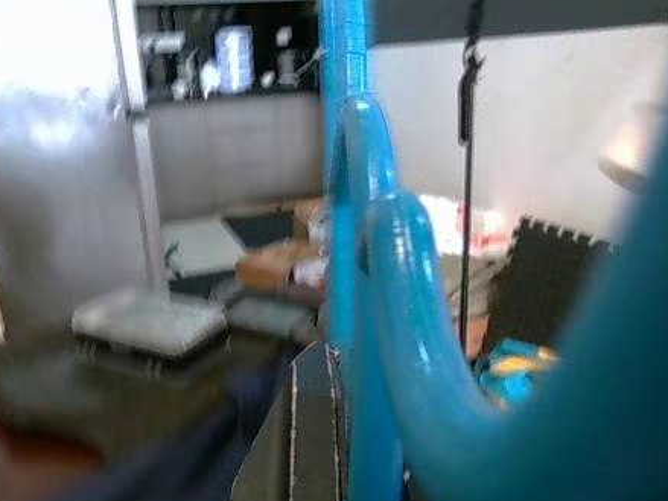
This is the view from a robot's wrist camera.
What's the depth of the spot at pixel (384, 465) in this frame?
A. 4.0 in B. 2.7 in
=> B
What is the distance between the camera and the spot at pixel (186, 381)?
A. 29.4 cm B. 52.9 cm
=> B
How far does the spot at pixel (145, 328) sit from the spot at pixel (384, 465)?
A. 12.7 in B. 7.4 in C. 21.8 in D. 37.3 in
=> C
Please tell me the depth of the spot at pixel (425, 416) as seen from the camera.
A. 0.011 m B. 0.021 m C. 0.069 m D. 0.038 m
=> C
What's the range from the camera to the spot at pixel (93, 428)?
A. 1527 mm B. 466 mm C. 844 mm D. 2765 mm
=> B
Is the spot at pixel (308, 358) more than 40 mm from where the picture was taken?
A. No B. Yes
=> B
